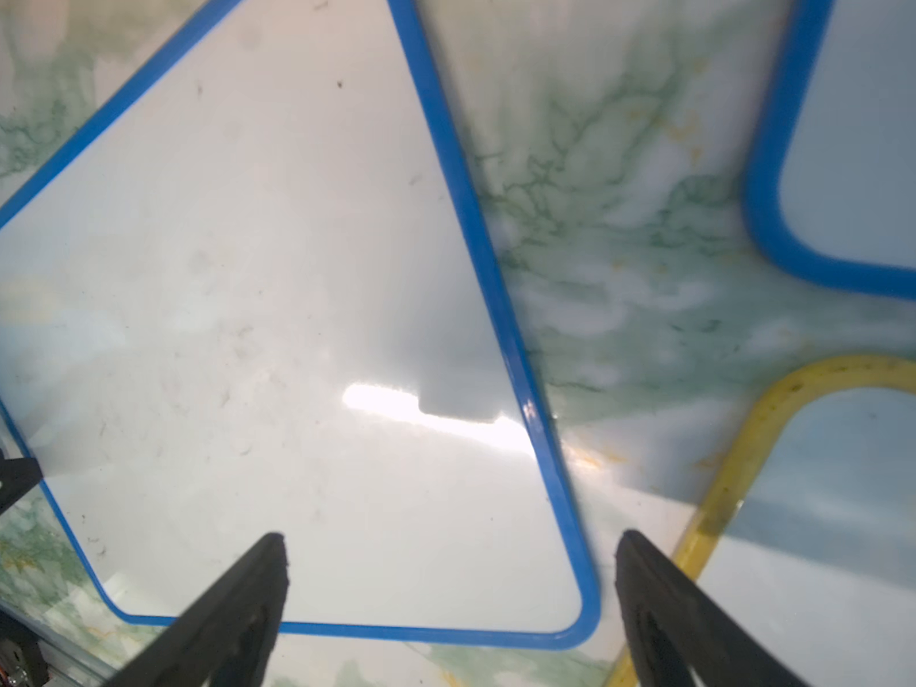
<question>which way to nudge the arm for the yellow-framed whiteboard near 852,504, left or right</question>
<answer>Right for the yellow-framed whiteboard near 852,504.</answer>
